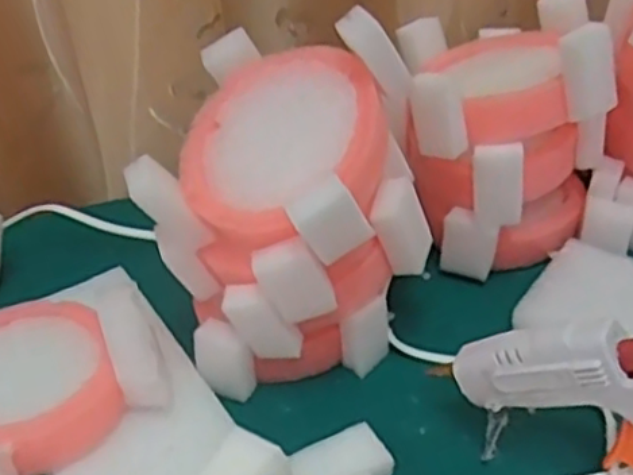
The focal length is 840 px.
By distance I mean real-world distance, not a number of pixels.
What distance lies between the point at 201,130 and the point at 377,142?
0.292ft

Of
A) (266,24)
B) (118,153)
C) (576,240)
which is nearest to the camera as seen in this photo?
(576,240)

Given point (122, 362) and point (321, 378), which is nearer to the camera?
point (122, 362)

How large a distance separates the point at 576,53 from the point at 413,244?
126 millimetres

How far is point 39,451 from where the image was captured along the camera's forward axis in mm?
387

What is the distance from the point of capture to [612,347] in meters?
0.338

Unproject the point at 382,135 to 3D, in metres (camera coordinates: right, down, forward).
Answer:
(0.031, -0.048, 0.395)

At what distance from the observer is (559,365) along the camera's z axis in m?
0.349

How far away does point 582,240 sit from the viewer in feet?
1.645

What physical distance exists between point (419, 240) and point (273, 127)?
0.311ft

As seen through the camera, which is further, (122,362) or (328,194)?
(122,362)

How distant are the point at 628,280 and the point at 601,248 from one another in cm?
5.3

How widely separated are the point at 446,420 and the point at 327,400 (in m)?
0.064

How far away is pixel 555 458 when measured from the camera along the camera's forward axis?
39.8 cm

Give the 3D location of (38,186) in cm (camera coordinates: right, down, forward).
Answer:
(-22.2, -4.0, 66.5)

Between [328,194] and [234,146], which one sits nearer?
[328,194]

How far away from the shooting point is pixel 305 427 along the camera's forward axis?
0.438 metres

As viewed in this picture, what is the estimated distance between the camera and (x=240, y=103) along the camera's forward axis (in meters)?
0.415

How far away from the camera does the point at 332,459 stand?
0.398m

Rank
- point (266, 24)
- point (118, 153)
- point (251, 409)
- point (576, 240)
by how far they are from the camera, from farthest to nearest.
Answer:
1. point (266, 24)
2. point (118, 153)
3. point (576, 240)
4. point (251, 409)

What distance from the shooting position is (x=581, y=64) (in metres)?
0.425

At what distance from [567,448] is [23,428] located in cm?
25.3

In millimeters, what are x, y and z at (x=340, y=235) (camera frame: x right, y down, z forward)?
(11, -1, 369)
